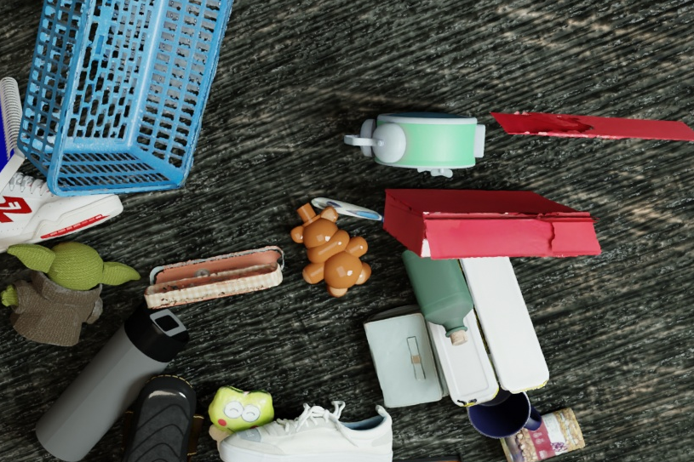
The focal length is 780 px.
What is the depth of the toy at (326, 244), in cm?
102.9
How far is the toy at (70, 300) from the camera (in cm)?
103.6
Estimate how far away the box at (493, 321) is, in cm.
99.9
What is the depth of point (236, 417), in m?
1.073
